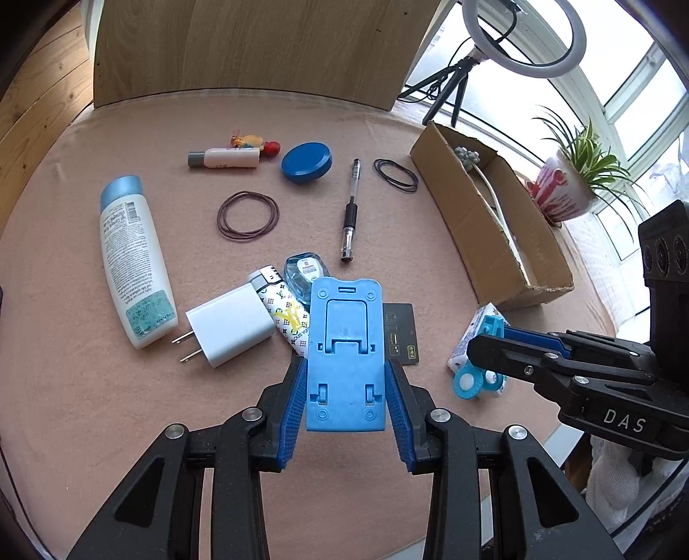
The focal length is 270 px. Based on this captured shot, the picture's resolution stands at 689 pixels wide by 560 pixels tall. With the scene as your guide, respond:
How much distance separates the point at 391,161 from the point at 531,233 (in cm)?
23.8

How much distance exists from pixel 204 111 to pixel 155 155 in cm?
11.1

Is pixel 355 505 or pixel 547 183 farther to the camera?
pixel 547 183

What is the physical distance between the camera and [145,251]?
0.14m

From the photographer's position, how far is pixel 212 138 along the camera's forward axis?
23.4 cm

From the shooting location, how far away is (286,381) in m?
0.10

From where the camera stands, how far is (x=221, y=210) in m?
0.20

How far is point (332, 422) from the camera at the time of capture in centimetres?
11.0

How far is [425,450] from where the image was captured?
67mm

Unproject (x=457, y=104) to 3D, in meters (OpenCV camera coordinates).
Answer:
(0.257, -0.434, 0.454)

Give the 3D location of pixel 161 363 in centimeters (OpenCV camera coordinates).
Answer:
(-11.8, 4.5, 13.6)

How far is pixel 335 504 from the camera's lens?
134 millimetres

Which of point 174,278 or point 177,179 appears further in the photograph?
point 177,179

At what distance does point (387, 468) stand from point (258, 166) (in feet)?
0.95

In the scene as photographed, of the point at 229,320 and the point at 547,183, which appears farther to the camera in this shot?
the point at 547,183

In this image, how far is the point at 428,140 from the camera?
29.6 centimetres

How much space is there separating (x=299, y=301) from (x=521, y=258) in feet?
1.07

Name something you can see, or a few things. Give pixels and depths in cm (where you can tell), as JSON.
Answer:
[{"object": "white charger", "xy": [231, 329], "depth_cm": 14.4}, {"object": "blue phone stand", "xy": [344, 353], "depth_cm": 12.3}, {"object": "counter", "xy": [107, 408]}]
